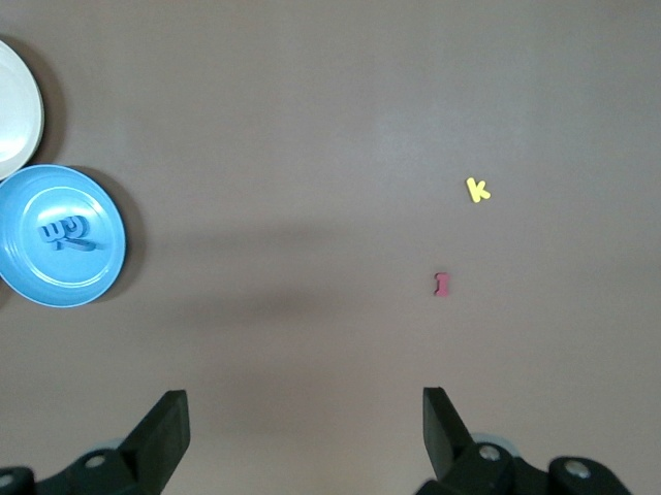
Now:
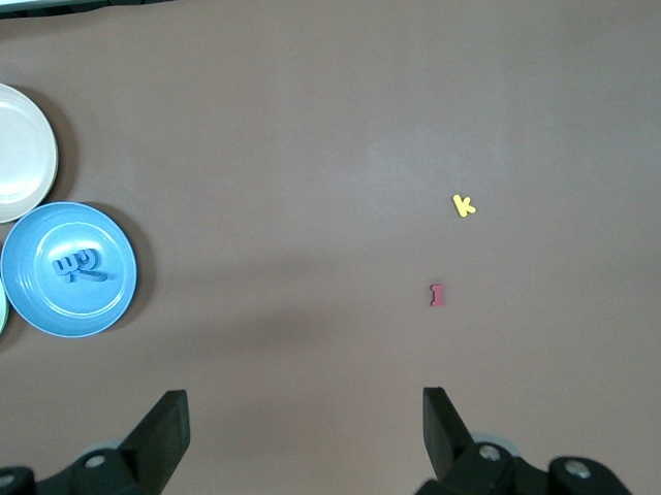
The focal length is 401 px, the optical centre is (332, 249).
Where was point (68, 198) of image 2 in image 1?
[55, 161]
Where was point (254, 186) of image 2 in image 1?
[252, 157]
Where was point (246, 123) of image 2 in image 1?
[246, 87]
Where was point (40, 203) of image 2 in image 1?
[25, 165]
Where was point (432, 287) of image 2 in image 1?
[437, 275]
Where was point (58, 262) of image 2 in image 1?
[44, 228]
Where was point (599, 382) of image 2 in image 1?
[608, 385]
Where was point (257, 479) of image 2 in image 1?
[245, 460]
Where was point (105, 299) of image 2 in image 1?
[93, 269]
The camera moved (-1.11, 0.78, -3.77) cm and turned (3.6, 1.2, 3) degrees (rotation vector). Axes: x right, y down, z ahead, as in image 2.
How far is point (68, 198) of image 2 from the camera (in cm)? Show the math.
Same point in image 1: (55, 161)
Lens distortion: small
With the camera's turn undone = (55, 161) rotated by (-3.6, -1.2, -3) degrees = (42, 201)
Parallax in x = 42 - 68 = -26 px
Pixels from centre = 42 - 332 = -290 px
Depth = (focal length * move right - pixels from centre * move ahead) / parallax = (401 * (-1.11) - (-290) * (-3.77)) / (-26) = (-445.11 - 1093.3) / (-26) = -1538.41 / (-26) = 59.2 cm
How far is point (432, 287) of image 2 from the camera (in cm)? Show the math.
Same point in image 1: (437, 275)
Lens distortion: small
With the camera's turn undone = (437, 275) rotated by (-3.6, -1.2, -3) degrees = (431, 295)
Parallax in y = 295 - 287 = 8 px, too small to triangulate
Estimated depth ~ 58.4 cm
